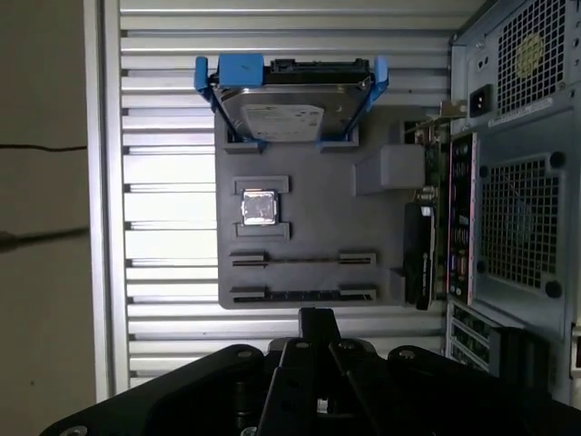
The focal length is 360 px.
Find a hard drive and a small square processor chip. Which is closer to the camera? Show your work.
Hard drive: pixel (286, 113), depth ≈ 26.1 cm
Small square processor chip: pixel (258, 208), depth ≈ 35.5 cm
Compare the depths: 26.1 < 35.5
Closer to the camera: hard drive
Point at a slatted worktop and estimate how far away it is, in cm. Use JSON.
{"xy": [164, 109], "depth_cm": 36.9}
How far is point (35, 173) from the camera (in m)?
1.158
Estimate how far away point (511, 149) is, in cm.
26.8
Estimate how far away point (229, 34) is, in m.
0.366
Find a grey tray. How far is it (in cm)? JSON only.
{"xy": [309, 194], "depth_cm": 36.6}
